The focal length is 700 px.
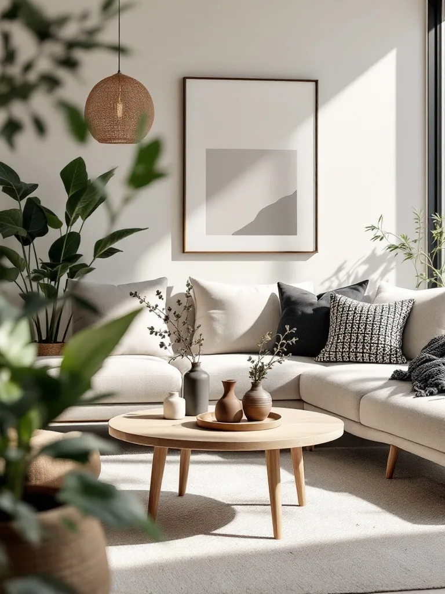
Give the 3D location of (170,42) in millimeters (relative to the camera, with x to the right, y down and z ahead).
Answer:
(-370, -1815, 4969)

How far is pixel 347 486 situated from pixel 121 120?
2.43m

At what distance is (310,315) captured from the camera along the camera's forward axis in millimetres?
4488

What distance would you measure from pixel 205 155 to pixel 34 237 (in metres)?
1.36

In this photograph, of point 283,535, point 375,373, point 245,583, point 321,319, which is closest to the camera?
point 245,583

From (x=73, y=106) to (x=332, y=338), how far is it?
3.85 meters

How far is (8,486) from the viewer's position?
0.71m

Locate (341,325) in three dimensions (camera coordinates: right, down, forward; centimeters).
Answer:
(73, 18, 429)

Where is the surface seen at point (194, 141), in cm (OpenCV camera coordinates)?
(-20, -112, 500)

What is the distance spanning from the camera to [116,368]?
383cm

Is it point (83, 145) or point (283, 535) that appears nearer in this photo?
point (83, 145)

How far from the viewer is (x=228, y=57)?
5039 millimetres

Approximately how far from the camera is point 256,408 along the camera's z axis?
275 cm

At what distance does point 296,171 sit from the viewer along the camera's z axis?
16.8ft

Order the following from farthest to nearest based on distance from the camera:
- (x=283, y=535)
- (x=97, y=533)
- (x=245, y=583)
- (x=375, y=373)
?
1. (x=375, y=373)
2. (x=283, y=535)
3. (x=245, y=583)
4. (x=97, y=533)

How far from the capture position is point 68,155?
16.0 ft

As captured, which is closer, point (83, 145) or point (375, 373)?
point (83, 145)

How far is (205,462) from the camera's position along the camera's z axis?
370 cm

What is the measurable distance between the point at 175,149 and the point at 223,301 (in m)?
1.22

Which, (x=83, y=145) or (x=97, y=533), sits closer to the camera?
(x=83, y=145)

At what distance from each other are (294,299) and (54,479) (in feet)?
8.38

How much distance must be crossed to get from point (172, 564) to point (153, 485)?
0.47 m

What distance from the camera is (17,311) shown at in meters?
0.65
